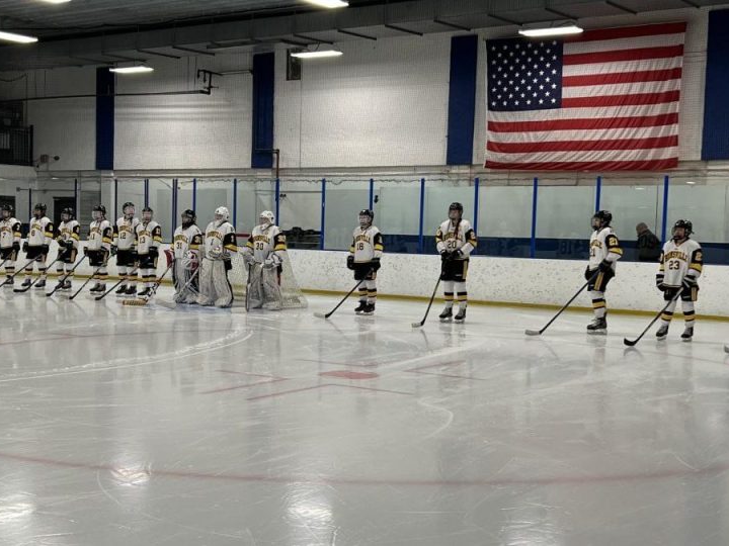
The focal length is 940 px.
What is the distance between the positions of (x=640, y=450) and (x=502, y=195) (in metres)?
11.3

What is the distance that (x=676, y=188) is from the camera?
560 inches

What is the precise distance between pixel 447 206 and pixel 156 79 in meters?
9.27

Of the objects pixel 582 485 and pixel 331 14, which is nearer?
pixel 582 485

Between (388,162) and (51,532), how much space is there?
53.4 feet

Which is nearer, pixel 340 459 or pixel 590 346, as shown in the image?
pixel 340 459

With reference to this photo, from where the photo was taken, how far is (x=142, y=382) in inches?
264

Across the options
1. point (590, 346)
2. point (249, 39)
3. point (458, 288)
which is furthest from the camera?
point (249, 39)

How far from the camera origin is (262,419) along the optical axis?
550cm

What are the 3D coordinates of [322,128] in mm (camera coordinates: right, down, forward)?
(-897, -3075, 20059)

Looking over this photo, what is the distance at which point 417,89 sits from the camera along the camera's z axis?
18880mm

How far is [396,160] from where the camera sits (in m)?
19.1

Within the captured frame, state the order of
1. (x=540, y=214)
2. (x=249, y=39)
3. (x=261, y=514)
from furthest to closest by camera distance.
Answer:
(x=249, y=39) > (x=540, y=214) > (x=261, y=514)

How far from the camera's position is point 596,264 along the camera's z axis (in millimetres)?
11438

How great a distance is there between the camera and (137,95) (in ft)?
73.1

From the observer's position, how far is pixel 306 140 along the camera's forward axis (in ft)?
66.5

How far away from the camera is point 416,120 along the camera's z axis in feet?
62.0

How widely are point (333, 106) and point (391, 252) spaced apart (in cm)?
494

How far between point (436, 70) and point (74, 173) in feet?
32.7

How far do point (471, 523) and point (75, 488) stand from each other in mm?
1637

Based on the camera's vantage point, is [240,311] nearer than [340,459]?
No

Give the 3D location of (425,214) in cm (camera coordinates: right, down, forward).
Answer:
(106, -101, 1633)

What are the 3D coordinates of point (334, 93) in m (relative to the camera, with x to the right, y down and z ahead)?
(-0.63, -3.80, 19.90)
